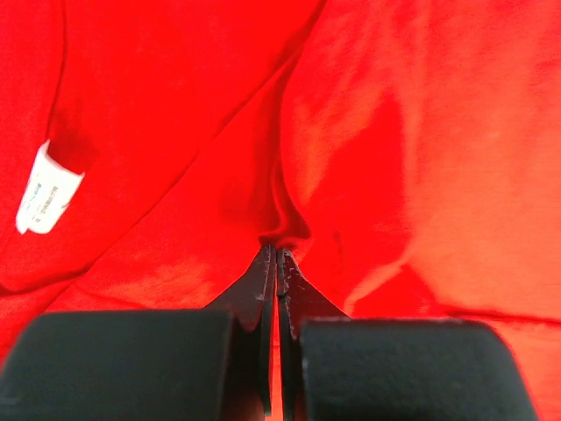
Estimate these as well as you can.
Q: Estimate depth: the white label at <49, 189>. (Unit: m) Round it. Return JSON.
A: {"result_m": 0.12}
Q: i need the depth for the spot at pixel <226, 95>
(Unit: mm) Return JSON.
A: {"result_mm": 134}
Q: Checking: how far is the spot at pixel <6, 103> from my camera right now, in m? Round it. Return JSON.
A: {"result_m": 0.12}
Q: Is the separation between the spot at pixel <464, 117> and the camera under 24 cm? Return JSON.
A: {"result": true}
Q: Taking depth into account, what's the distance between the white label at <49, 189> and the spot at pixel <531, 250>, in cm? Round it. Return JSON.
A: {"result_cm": 25}
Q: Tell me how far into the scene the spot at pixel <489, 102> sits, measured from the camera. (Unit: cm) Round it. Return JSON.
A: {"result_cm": 16}
